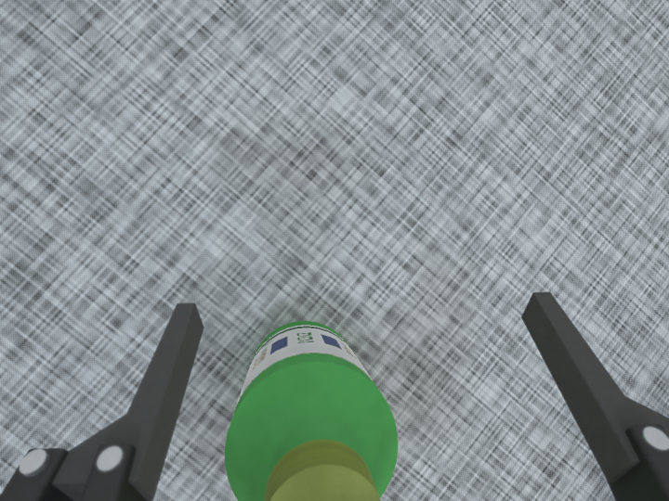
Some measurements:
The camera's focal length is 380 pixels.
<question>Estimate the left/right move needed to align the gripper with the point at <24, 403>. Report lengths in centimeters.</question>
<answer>Roughly 17 cm to the left for the point at <24, 403>.</answer>
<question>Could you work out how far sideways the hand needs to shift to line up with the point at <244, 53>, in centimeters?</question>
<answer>Just about 6 cm to the left.</answer>
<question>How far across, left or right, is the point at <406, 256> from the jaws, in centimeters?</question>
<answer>From here, 4 cm to the right.</answer>
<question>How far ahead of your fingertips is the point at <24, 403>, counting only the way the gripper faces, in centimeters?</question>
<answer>I'd say 3 cm.</answer>
